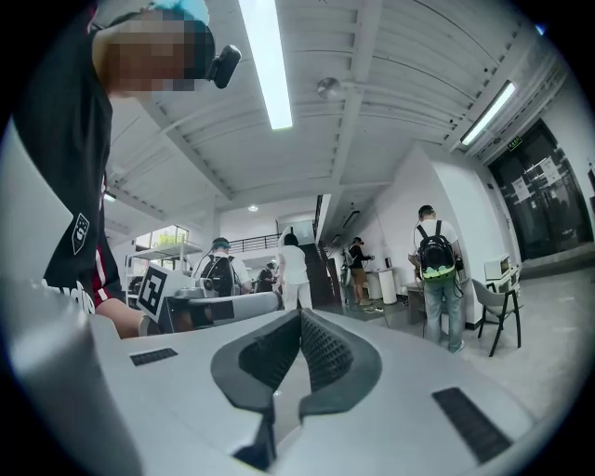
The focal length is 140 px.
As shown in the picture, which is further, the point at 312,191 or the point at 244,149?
the point at 312,191

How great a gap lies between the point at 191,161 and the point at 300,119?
1.579 meters

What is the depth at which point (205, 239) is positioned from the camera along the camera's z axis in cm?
248.6

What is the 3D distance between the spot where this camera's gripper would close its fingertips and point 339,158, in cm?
241.1

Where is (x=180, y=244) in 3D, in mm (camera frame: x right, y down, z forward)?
(-1934, 78, 1866)

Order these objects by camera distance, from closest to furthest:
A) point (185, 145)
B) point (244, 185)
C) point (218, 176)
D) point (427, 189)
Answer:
point (185, 145) < point (427, 189) < point (218, 176) < point (244, 185)

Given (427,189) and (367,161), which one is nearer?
(427,189)

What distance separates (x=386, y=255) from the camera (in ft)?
10.853

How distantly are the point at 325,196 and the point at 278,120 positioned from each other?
7.906 feet

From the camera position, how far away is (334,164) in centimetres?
229.8

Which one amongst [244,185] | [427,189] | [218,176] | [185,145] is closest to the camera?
[185,145]

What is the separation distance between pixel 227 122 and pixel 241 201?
155.4 cm

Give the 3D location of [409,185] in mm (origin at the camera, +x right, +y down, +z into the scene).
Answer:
(2047, -1028, 2145)

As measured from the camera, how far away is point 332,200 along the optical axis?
310.8 cm

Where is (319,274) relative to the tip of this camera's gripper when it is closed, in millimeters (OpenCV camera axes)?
(693, 1200, 4862)

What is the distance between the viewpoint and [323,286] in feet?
15.654

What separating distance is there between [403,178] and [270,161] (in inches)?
99.81

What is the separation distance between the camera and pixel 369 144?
188.7 cm

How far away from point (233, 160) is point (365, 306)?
408.4 cm

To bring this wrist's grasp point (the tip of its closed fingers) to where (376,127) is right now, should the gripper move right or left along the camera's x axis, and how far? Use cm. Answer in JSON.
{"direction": "right", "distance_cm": 111.0}

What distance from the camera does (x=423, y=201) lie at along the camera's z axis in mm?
1881

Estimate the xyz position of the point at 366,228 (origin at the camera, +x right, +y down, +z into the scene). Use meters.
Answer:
(2.131, -0.384, 4.252)

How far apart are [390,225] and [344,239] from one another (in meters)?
2.749

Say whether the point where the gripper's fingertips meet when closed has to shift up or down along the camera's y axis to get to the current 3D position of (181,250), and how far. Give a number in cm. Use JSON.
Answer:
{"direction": "down", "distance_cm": 11.3}

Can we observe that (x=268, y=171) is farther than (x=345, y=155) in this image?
Yes

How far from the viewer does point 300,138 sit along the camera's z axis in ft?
5.789

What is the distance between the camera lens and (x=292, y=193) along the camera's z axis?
8.738ft
